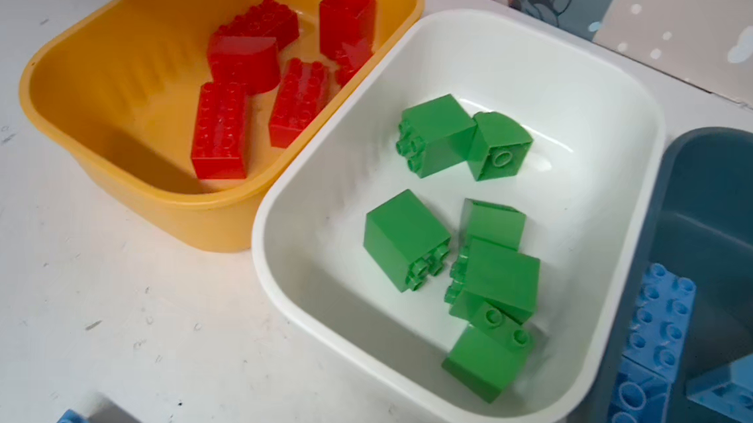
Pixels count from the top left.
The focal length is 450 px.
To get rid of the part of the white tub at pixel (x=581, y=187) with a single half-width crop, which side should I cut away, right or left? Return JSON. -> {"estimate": "right"}
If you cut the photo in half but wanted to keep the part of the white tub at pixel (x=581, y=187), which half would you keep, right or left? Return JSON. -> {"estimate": "right"}
